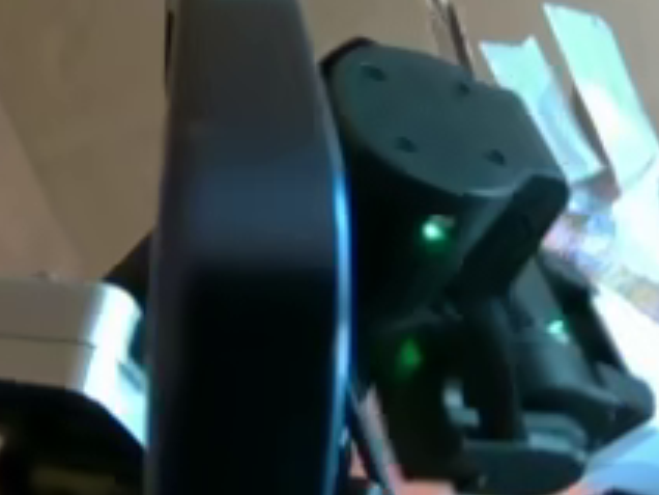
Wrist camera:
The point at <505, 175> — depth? Maybe 10.2 in.
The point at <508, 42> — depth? Maybe 40.4 in.
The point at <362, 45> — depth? Maybe 10.9 in.
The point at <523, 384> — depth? Maybe 12.5 in.
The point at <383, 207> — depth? Maybe 9.8 in.
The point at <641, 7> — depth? Maybe 40.6 in.
